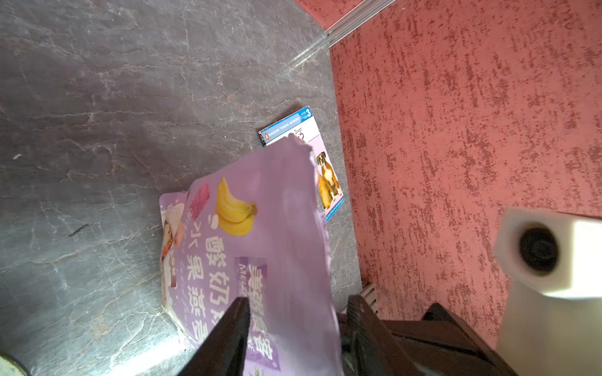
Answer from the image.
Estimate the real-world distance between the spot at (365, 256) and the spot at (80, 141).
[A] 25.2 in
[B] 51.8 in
A

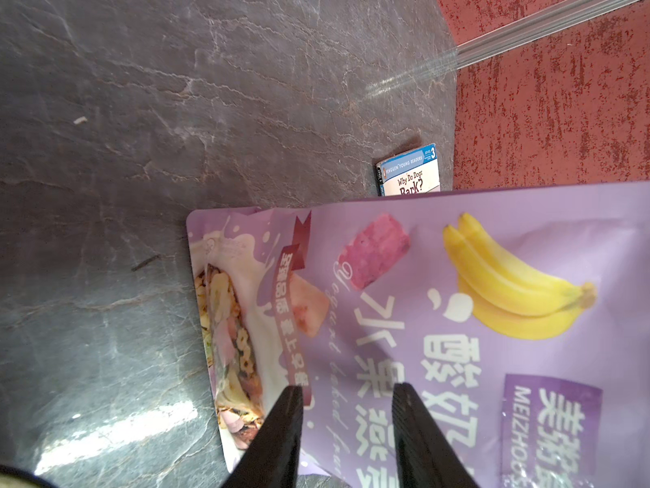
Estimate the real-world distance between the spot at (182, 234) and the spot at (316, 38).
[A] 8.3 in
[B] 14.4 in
A

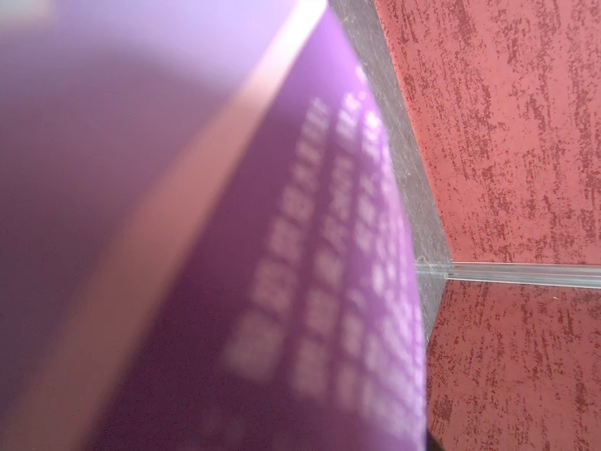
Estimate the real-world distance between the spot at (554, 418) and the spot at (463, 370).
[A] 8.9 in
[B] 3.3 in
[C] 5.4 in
C

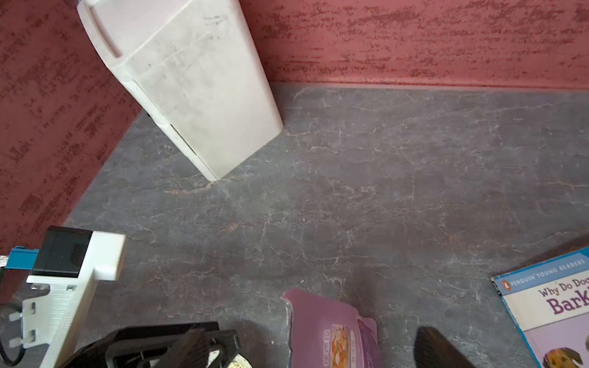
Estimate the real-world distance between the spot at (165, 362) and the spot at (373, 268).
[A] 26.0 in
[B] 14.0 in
B

